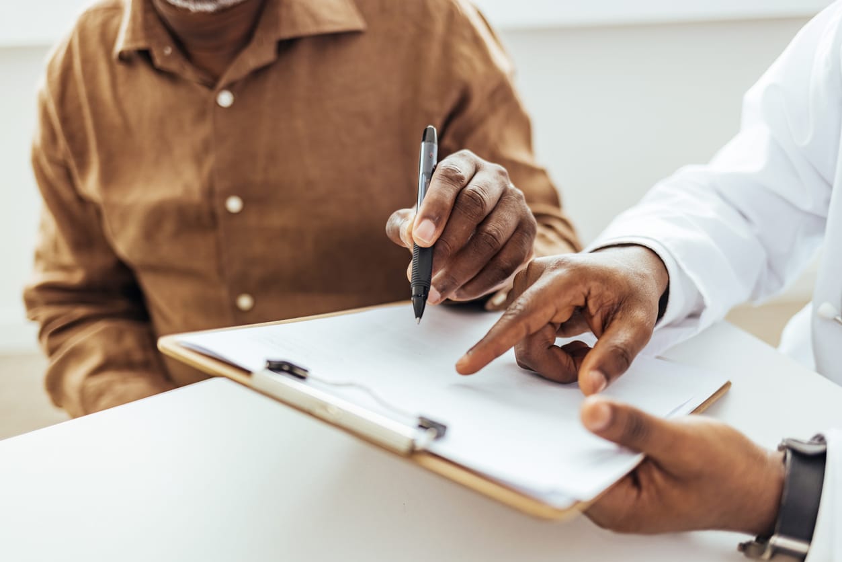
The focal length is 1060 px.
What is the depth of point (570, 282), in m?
0.680
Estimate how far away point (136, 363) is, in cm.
99.7
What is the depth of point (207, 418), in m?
0.709
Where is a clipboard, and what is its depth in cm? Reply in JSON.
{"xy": [372, 419], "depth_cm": 56.7}
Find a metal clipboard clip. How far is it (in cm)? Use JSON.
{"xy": [346, 411], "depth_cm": 57.2}
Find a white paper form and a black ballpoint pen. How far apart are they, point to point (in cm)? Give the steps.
White paper form: pixel (469, 406), depth ≈ 60.6 cm
Black ballpoint pen: pixel (418, 251), depth ≈ 71.3 cm
Difference across the image ≈ 9.6 cm
Depth difference = 71.3 − 60.6 = 10.7 cm
Distance = √(difference across the image² + depth difference²) = √(9.6² + 10.7²) = 14.4 cm
